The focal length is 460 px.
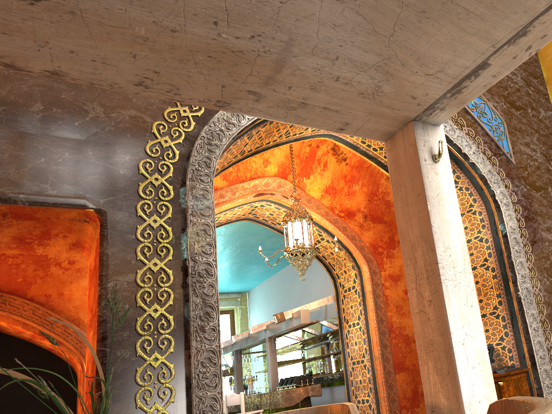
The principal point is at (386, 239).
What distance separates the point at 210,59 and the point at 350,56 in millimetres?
527

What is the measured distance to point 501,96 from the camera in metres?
6.91

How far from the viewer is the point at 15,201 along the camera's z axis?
305 cm

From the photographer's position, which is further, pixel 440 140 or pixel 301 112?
pixel 440 140

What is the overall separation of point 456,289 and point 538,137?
571 cm

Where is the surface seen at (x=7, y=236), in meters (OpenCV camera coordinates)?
(-2.89, -0.03, 3.51)

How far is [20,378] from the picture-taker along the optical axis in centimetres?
116

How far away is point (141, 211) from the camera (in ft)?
11.4

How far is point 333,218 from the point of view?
27.4 feet

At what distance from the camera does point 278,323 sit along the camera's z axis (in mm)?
9177

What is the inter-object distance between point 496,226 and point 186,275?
3845 mm

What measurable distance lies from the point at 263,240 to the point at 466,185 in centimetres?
555

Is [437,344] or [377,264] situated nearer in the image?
[437,344]

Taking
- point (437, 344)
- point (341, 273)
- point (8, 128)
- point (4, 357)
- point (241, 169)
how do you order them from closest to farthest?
point (437, 344)
point (8, 128)
point (4, 357)
point (241, 169)
point (341, 273)

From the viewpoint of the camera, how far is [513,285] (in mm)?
5711

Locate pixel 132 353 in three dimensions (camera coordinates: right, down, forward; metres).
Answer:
(-1.73, 0.78, 3.16)

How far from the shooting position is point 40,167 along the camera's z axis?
125 inches

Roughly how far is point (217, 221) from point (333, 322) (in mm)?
3702

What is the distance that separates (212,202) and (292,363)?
26.8ft

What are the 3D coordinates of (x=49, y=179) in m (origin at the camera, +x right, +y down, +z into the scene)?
(-2.35, -0.42, 3.20)

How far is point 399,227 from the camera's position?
2.36 meters

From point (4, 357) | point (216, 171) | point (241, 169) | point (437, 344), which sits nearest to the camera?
point (437, 344)

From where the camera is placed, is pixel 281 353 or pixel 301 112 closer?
pixel 301 112
